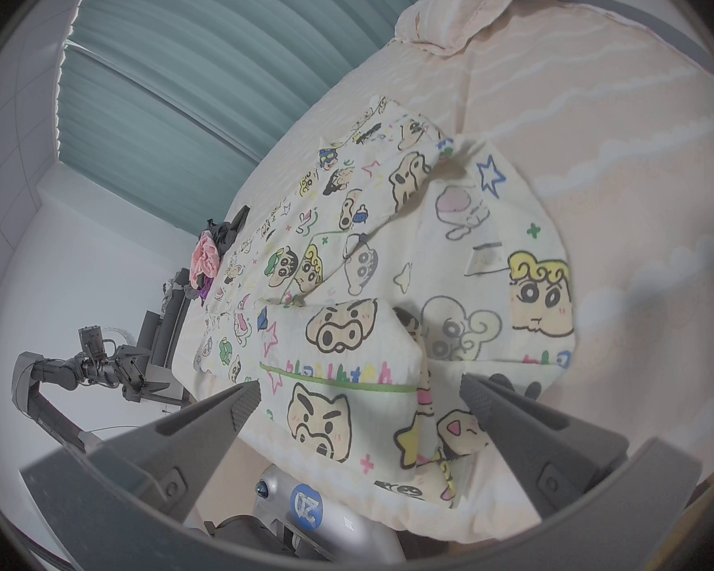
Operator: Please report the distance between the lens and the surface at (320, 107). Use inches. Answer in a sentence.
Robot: Measured from the camera, the surface at (320, 107) is 28.9in away.
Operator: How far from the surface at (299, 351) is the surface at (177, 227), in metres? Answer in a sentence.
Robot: The distance separating the surface at (177, 227) and the surface at (299, 351) is roughly 2.986m.
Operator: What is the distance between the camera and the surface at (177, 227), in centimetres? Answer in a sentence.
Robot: The distance between the lens and the surface at (177, 227) is 205.3cm.
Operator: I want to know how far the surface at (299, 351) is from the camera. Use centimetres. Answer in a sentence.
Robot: In this image, the depth of the surface at (299, 351) is roughly 13.3cm.
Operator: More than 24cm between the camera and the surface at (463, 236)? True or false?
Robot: False.
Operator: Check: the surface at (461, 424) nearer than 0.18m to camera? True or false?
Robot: True.
